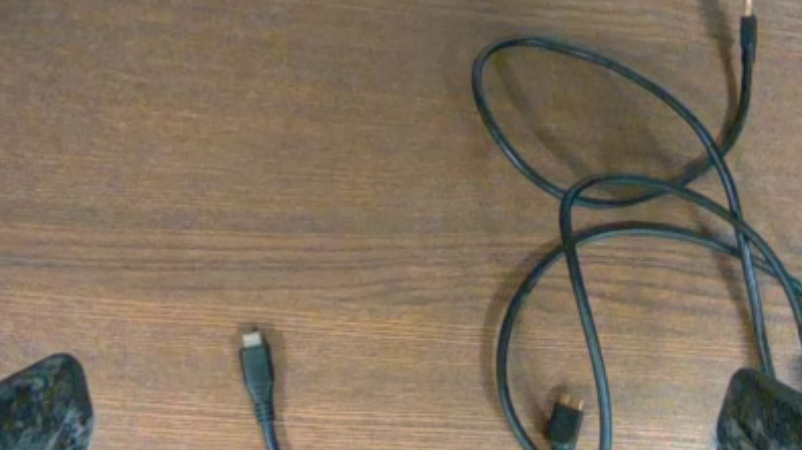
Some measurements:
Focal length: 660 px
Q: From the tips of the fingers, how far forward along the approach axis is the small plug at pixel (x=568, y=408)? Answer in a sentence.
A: Along the gripper's pointing direction, the small plug at pixel (x=568, y=408) lies ahead of the fingertips by 0.186 metres.
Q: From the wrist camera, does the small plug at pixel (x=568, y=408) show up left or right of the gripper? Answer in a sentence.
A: With the gripper as reference, the small plug at pixel (x=568, y=408) sits to the right.
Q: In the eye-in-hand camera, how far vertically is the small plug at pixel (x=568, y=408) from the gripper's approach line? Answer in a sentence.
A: For the arm to point straight at the small plug at pixel (x=568, y=408), its up/down shift in the gripper's own frame is 0.197 metres down.
